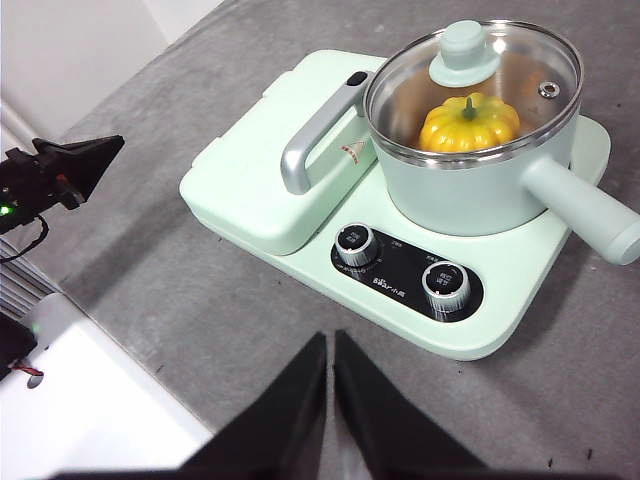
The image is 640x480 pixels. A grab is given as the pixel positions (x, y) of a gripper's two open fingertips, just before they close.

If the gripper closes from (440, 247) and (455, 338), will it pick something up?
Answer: No

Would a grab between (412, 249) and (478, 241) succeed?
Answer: No

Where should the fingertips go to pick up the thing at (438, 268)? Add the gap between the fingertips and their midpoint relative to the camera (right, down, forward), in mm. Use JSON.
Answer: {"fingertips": [[410, 295], [486, 284]], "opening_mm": 55, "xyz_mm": [90, 39, 338]}

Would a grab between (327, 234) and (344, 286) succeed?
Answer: No

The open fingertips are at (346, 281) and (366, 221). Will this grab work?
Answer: No

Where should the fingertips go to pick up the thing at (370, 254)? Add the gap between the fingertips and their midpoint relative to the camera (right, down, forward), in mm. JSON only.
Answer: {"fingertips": [[345, 217], [372, 285]], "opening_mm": 80, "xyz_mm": [26, 9, 386]}

